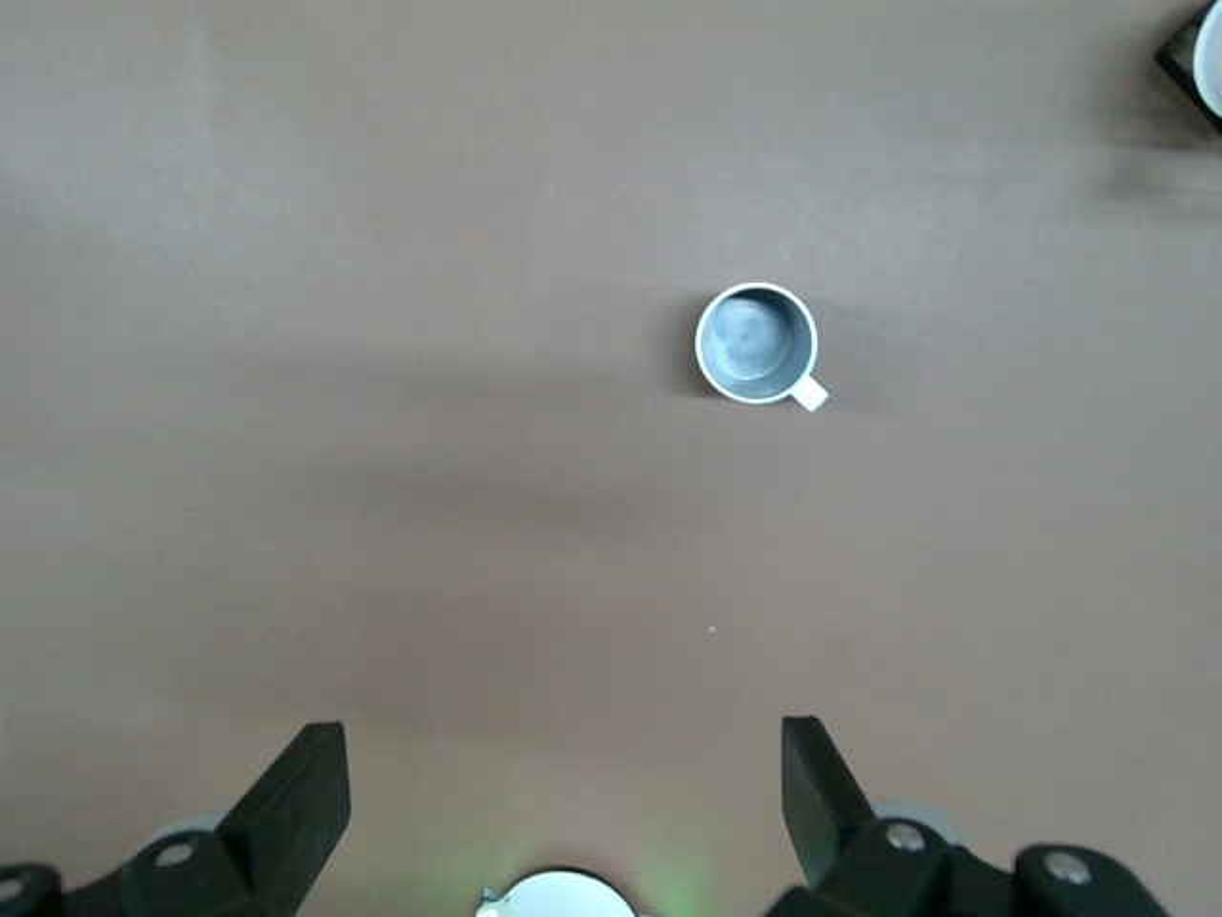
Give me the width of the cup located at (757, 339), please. 94mm
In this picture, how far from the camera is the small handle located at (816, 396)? 599mm
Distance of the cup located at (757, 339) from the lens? 592mm
